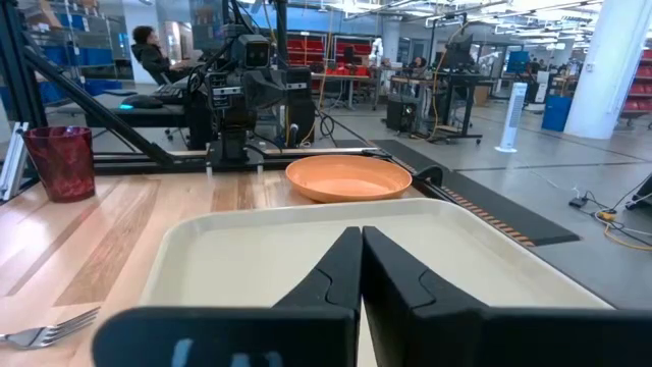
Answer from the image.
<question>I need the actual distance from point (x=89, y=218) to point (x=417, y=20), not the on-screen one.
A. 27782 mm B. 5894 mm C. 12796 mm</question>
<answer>B</answer>
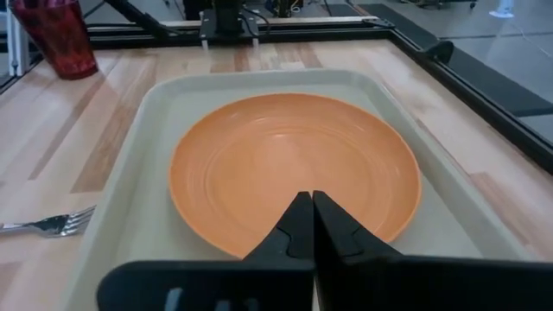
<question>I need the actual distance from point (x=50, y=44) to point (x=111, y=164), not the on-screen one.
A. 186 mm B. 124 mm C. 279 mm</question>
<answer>C</answer>
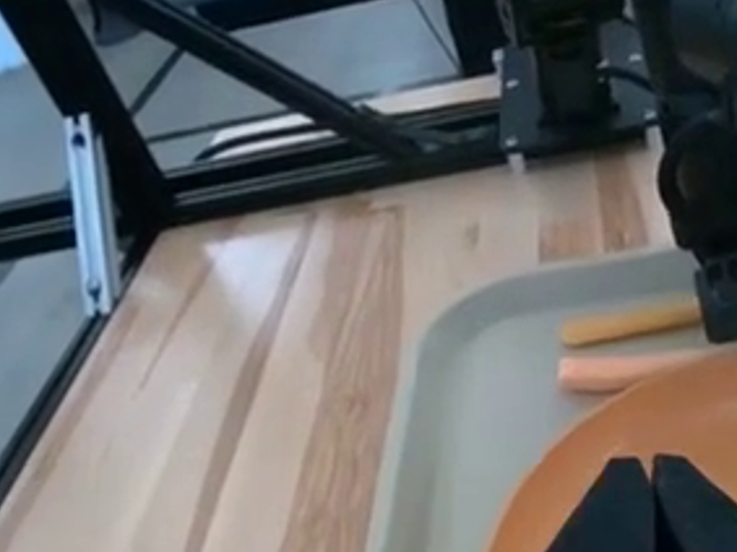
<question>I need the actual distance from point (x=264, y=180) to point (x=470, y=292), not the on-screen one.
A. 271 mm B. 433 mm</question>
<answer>A</answer>
